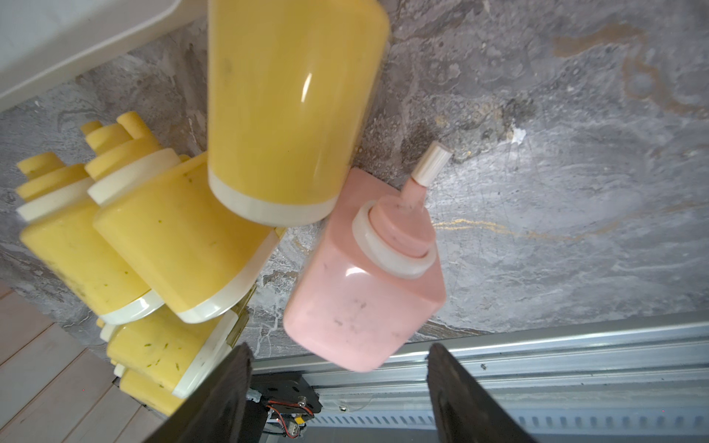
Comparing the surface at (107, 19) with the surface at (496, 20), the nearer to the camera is the surface at (496, 20).
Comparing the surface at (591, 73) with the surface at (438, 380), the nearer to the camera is the surface at (438, 380).
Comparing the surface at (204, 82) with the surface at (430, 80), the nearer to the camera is the surface at (430, 80).
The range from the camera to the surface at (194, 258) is 10.4 cm.
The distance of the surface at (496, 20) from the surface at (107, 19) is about 20.0 cm.
